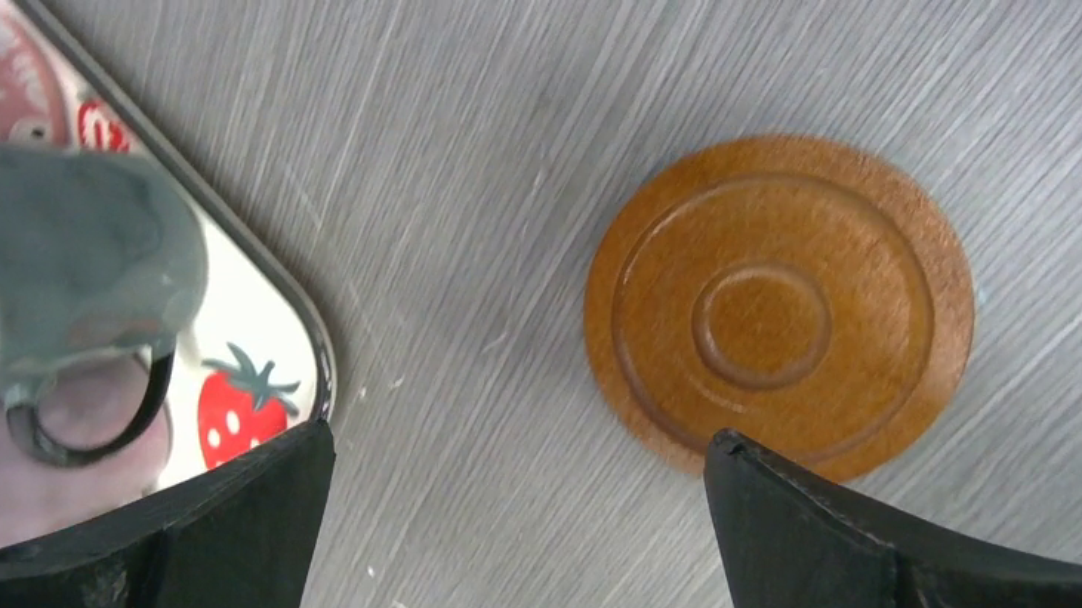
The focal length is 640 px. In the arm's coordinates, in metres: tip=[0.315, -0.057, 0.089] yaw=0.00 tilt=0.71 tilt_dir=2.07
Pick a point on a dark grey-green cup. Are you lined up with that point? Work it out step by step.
Dark grey-green cup: at (42, 283)
Where the gripper would land, going straight down: (599, 364)
Gap right in the image ≈ -0.165 m
Gap up in the image ≈ 0.028 m
Image right, in the arm's axes = (cos(yaw), sin(yaw)) = (cos(0.00), sin(0.00)) = (1.000, 0.000)
Image up, in the arm's axes = (-sin(yaw), cos(yaw)) = (0.000, 1.000)
Move = gap right × image right + gap up × image up = -0.165 × (1.000, 0.000) + 0.028 × (0.000, 1.000) = (-0.165, 0.028) m
New position = tip + move = (0.315, -0.057) + (-0.165, 0.028) = (0.150, -0.029) m
Length of the move = √((-0.165)² + 0.028²) = 0.167 m
Lined up (within 0.02 m)? 0.167 ≥ 0.02, so no
